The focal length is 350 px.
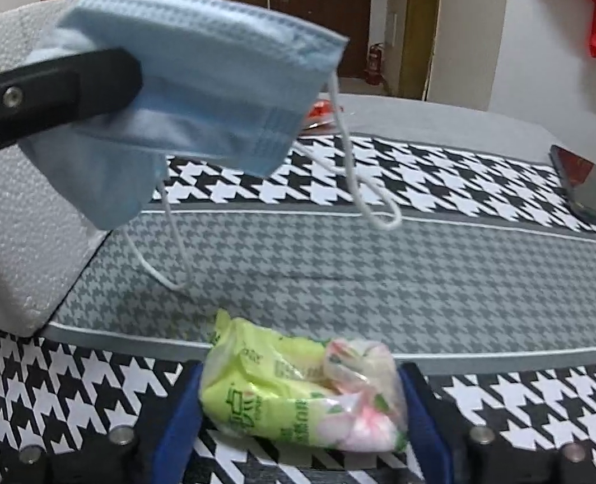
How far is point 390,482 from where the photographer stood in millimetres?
98

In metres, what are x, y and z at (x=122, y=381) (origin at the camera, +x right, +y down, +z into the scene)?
(-0.079, 0.060, 0.130)

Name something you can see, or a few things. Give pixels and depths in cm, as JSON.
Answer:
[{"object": "yellow-green tissue pack", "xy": [300, 394], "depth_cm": 9.4}]

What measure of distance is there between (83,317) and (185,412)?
4.46 inches

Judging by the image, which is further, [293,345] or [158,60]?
[293,345]

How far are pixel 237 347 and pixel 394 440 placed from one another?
0.192ft

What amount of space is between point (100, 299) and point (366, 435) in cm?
15.5

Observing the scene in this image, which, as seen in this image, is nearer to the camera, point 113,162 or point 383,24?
point 113,162

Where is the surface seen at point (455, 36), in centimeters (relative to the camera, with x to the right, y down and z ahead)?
(73.9, -100.9, 130.4)

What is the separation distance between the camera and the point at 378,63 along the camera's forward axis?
315.1 centimetres

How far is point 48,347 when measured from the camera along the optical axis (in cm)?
14.1

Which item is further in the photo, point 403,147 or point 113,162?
point 403,147

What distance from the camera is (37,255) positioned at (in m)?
0.141

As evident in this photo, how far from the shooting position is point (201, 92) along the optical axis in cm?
9.0

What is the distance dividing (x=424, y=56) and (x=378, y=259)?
2.647 metres

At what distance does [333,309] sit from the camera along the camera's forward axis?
6.39 inches

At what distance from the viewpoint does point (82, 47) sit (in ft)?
0.233

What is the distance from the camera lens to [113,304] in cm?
16.5
